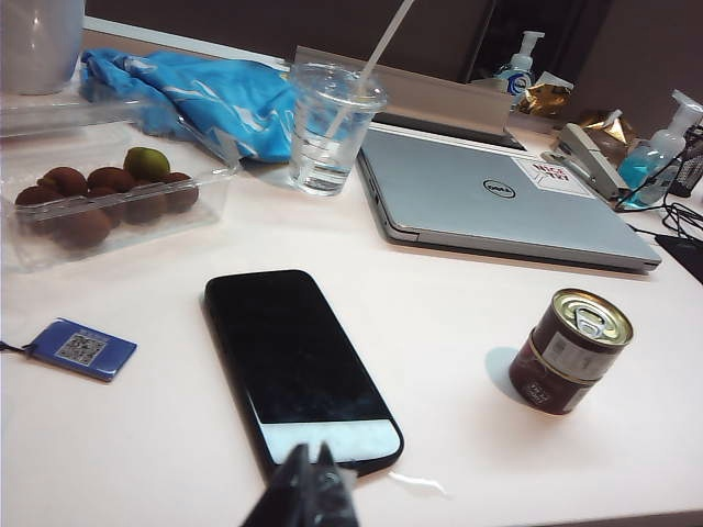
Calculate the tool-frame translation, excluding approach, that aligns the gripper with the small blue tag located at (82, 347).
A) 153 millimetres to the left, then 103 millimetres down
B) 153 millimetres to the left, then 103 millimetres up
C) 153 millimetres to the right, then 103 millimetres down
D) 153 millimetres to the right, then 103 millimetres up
A
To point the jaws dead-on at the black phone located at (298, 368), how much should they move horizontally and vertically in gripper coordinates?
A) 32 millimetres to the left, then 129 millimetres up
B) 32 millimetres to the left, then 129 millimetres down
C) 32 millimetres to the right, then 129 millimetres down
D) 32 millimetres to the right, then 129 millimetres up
B
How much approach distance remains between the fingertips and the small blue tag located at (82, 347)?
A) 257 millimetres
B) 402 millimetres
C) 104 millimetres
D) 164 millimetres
D
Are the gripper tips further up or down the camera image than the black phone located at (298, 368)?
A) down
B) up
A
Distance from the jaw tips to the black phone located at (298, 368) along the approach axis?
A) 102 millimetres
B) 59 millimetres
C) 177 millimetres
C
